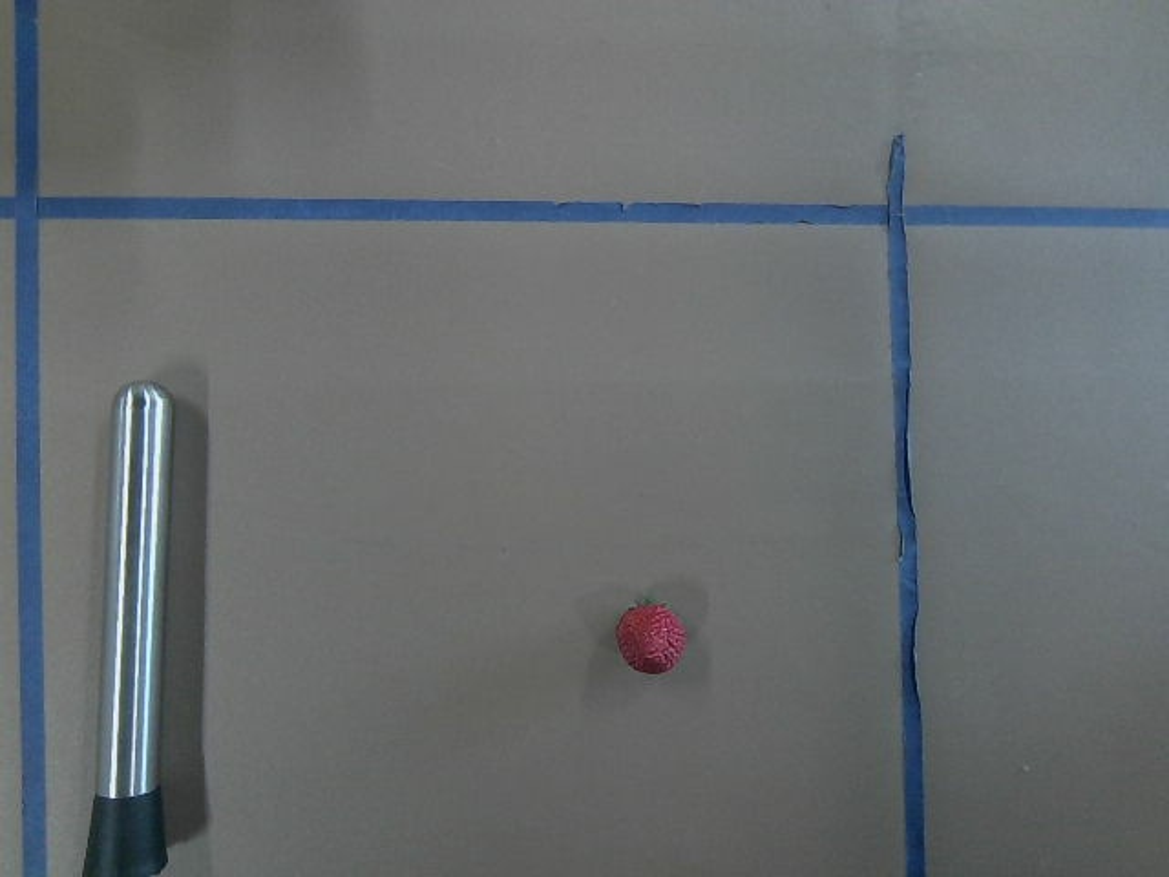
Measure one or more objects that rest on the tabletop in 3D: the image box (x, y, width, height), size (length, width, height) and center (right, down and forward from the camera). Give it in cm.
1. red strawberry: [616, 603, 71, 71], [2.8, 2.8, 3.0], [2.9, 8.8, 38.0] cm

